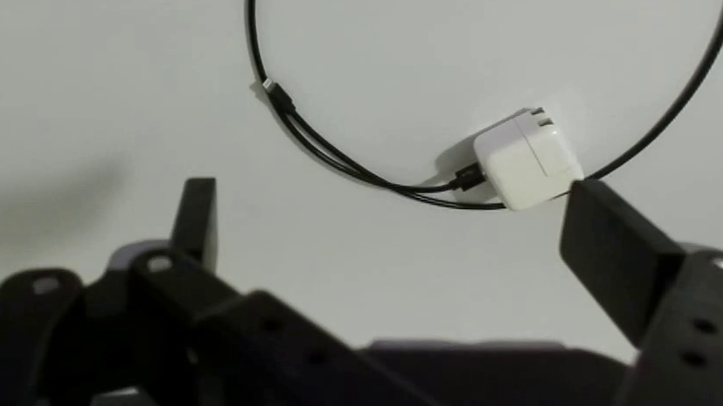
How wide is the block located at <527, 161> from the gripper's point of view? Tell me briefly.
Close to 4.7 cm.
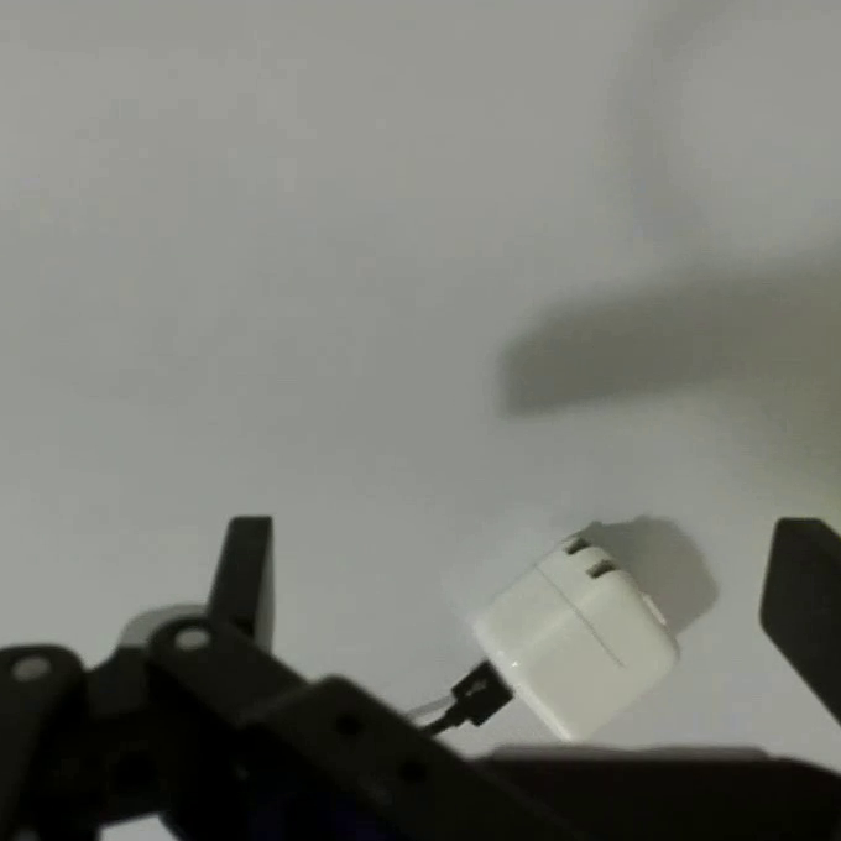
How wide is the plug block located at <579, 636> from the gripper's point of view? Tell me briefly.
Close to 5.0 cm.
